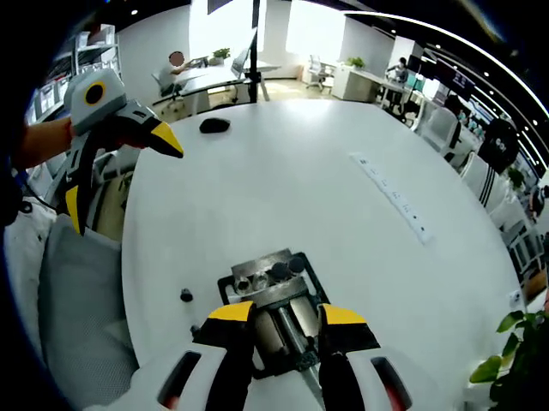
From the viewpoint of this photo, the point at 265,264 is 0.215 m away.
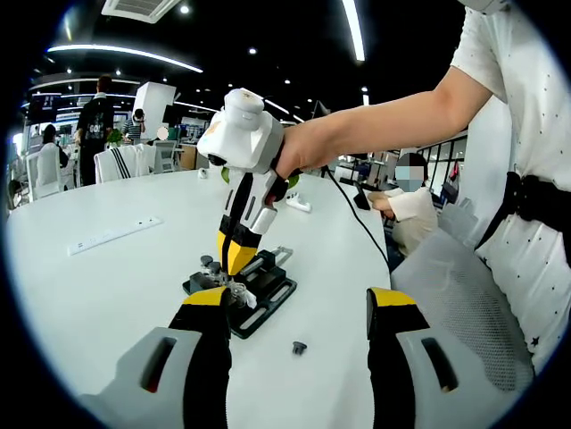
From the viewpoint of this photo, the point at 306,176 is 1.755 m away.
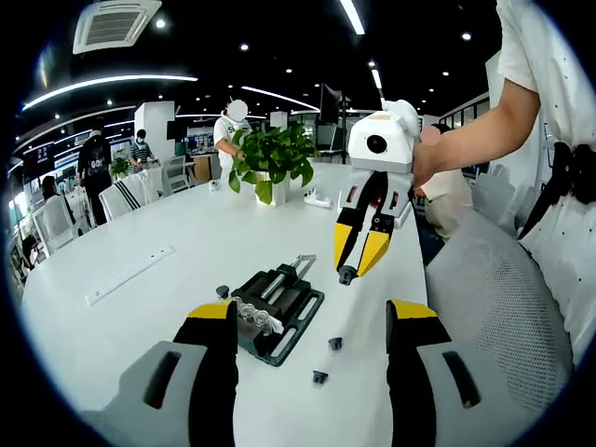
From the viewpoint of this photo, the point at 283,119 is 5.145 m away.
